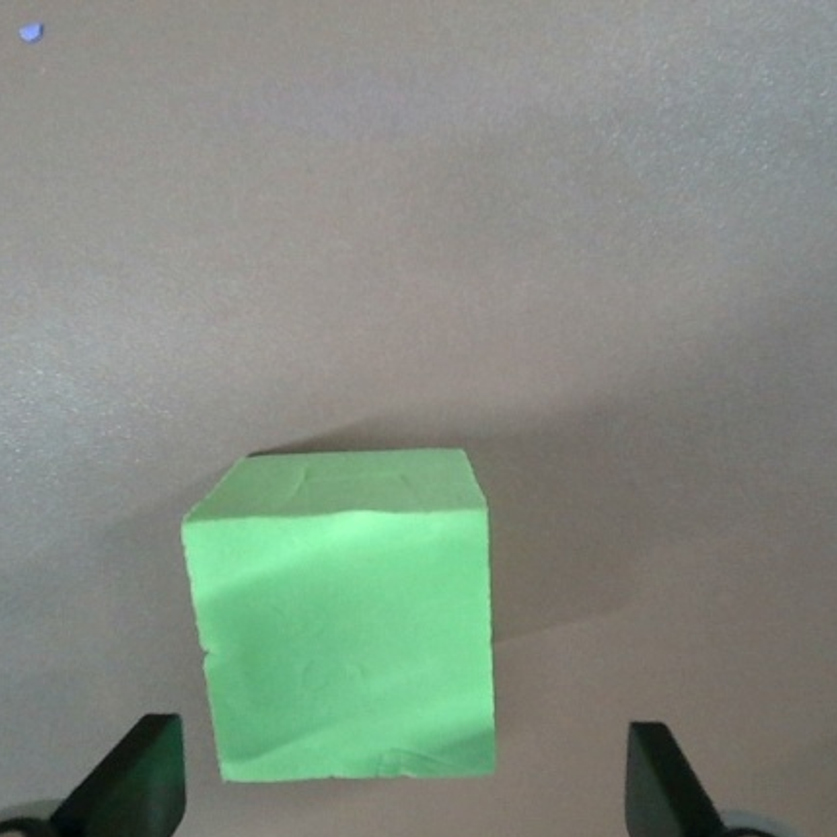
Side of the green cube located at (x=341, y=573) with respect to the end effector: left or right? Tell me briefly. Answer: The green cube located at (x=341, y=573) is positioned to the gripper's left.
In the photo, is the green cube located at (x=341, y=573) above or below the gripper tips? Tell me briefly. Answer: The green cube located at (x=341, y=573) appears above the gripper tips in the photo.
